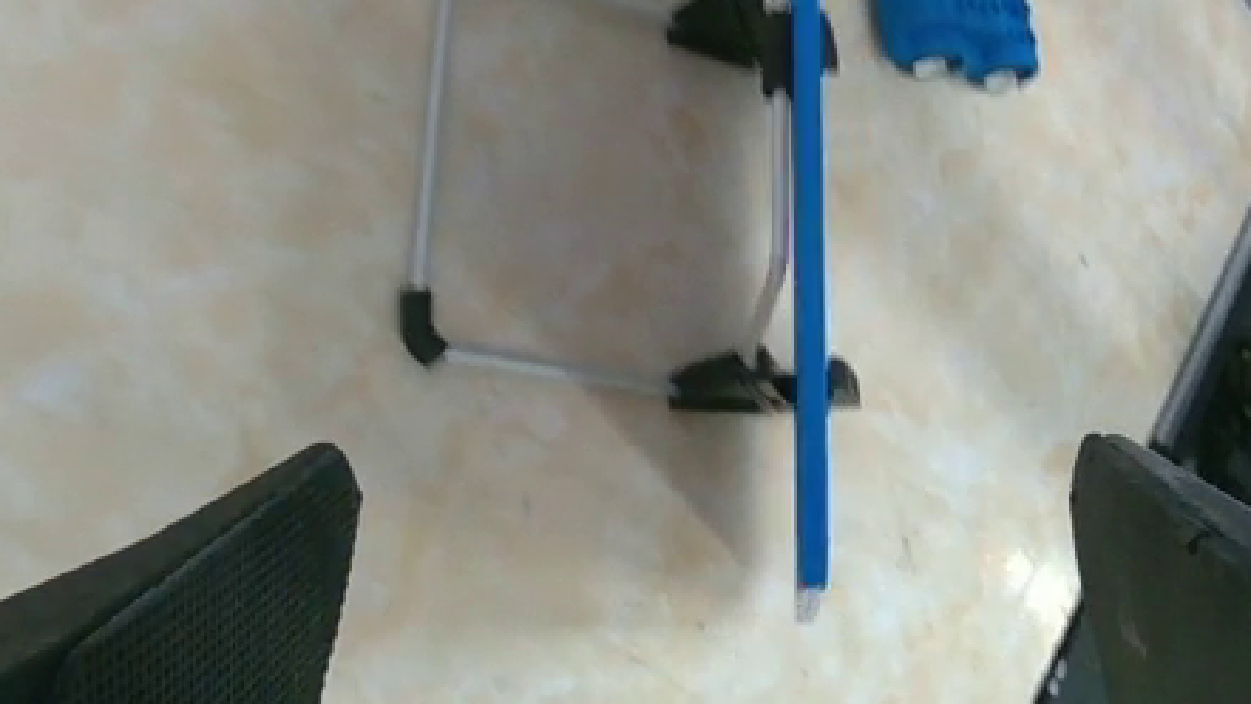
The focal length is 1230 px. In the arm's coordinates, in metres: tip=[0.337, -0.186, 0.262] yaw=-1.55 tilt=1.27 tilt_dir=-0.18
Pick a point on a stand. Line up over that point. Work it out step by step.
Stand: at (733, 24)
Going straight down, the gripper lands at: (234, 623)
Gap right in the image: about 0.160 m
Gap up in the image: about 0.246 m
Image right, in the arm's axes = (cos(yaw), sin(yaw)) = (cos(-1.55), sin(-1.55)) = (0.021, -1.000)
Image up, in the arm's axes = (-sin(yaw), cos(yaw)) = (1.000, 0.021)
Move = gap right * image right + gap up * image up = 0.160 * (0.021, -1.000) + 0.246 * (1.000, 0.021) = (0.249, -0.155) m
Target = tip + move = (0.337, -0.186) + (0.249, -0.155) = (0.586, -0.341) m
Distance to move = sqrt(0.249^2 + (-0.155)^2) = 0.293 m
Already lined up (within 0.02 m)? 0.293 >= 0.02, so no
